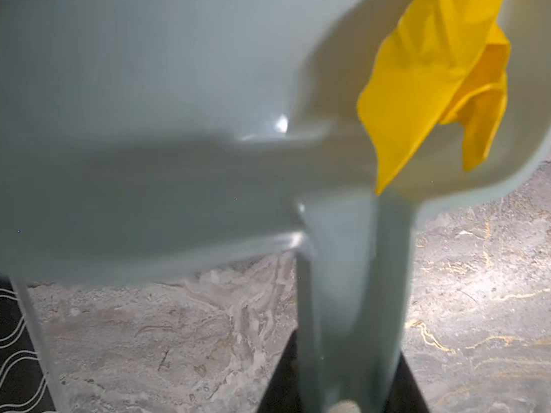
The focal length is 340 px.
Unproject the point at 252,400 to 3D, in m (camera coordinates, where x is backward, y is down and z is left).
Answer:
(-0.450, 0.214, 0.021)

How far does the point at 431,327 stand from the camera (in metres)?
0.383

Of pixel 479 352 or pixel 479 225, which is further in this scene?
pixel 479 352

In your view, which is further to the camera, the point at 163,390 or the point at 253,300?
the point at 163,390

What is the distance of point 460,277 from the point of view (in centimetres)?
36.5

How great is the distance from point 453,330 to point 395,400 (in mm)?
366

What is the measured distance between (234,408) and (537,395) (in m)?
0.359

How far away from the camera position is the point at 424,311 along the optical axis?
0.382 metres

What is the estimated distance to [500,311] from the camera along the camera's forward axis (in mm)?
360

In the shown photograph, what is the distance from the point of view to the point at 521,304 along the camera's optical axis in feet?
1.158

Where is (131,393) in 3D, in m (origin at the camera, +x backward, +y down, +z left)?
(-0.487, 0.208, 0.165)

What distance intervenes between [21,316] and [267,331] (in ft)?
1.148

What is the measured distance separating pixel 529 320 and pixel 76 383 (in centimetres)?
54.9

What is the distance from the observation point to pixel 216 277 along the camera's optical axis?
1.430 ft

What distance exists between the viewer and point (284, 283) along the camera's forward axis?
41.6 centimetres

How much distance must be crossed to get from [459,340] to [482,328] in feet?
0.097

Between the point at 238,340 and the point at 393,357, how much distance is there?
15.62 inches

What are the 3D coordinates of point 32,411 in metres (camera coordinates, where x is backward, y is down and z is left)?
(-0.548, 0.241, 0.300)

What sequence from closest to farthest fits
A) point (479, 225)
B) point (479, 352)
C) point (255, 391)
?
point (479, 225)
point (479, 352)
point (255, 391)

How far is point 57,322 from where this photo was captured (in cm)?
49.5

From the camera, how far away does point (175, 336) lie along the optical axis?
1.511 ft

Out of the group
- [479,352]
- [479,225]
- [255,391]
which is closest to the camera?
[479,225]
